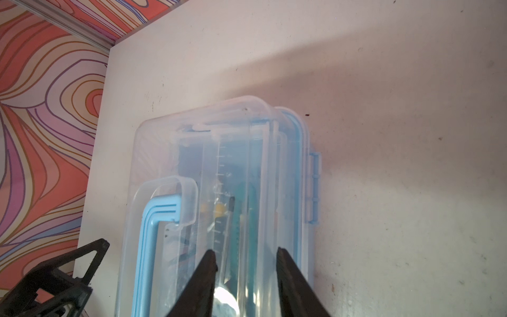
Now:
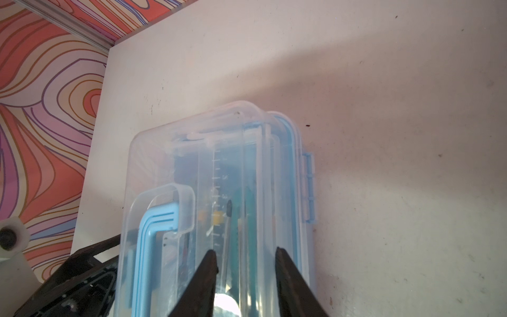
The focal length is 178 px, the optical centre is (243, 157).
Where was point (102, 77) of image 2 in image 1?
[103, 77]
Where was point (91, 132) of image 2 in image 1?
[94, 132]
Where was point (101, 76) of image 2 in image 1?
[103, 76]
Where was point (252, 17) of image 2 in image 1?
[250, 10]
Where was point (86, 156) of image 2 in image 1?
[90, 155]
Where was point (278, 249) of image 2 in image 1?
on the gripper
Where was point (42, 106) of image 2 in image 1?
[46, 107]
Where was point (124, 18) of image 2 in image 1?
[124, 17]
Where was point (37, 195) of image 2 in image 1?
[43, 195]
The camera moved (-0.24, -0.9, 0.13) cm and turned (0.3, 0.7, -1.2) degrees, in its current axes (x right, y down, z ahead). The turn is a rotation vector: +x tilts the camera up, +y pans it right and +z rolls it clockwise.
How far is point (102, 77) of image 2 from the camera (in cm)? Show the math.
Same point in image 1: (103, 77)
Lens distortion: small
Corrected for the turn = (103, 77) rotated by (-0.3, -0.7, 1.2) degrees = (102, 74)
Shift in y = 74 - 77 = -3 px, too small to triangulate
Estimated depth: about 61.3 cm
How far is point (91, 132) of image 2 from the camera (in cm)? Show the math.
Same point in image 1: (94, 132)
Lens distortion: small
Corrected for the turn = (94, 132) rotated by (-0.3, -0.7, 1.2) degrees = (91, 130)
Shift in y = 130 - 132 = -2 px, too small to triangulate
Estimated depth: about 60.2 cm
